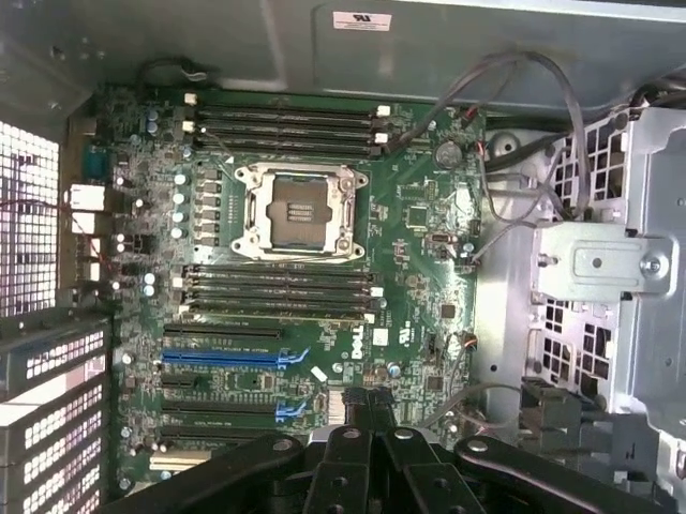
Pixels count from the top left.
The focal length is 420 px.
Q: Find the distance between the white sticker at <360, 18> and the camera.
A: The white sticker at <360, 18> lies at roughly 8.6 inches from the camera.
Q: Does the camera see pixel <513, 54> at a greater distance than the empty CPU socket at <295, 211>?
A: No
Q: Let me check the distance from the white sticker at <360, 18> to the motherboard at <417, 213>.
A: The Euclidean distance from the white sticker at <360, 18> to the motherboard at <417, 213> measures 6.1 inches.
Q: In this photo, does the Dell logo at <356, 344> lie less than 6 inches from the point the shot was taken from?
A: No
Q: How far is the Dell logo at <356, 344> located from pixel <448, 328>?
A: From the Dell logo at <356, 344> to pixel <448, 328> it is 3.0 inches.
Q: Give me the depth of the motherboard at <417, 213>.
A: In this image, the depth of the motherboard at <417, 213> is roughly 13.2 inches.
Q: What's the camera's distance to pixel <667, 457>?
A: Measured from the camera, pixel <667, 457> is 10.2 inches away.
